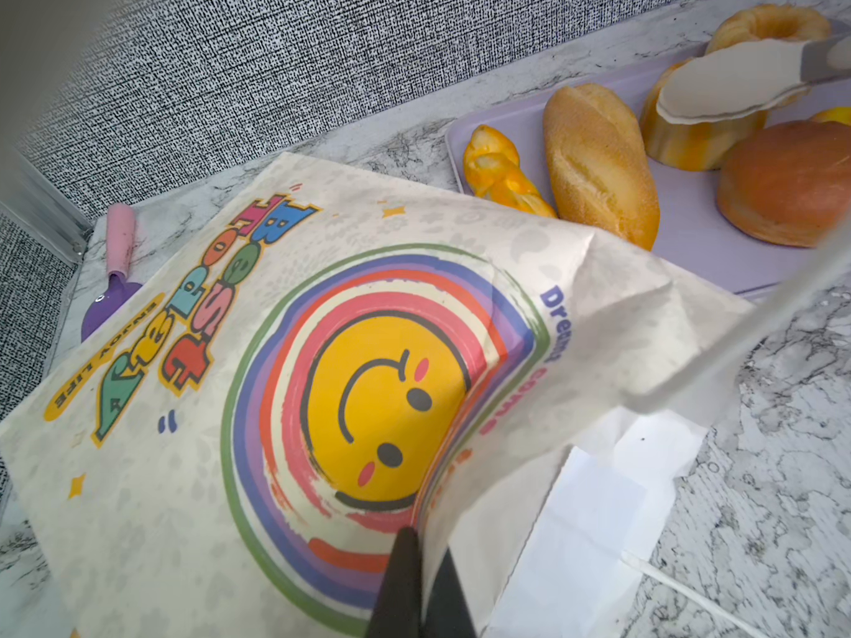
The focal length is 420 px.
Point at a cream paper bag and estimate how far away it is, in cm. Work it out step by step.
Position in the image: (384, 337)
Edge pixels: (78, 626), (533, 215)
Size in the image = √((533 − 78)² + (626 − 215)²) = 613 px
Real size ≈ 19.9 cm
Depth = focal length × real size / size in the image = 420 × 19.9 / 613 = 13.6 cm
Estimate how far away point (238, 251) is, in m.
0.196
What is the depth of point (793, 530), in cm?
20.6
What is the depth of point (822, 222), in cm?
26.2
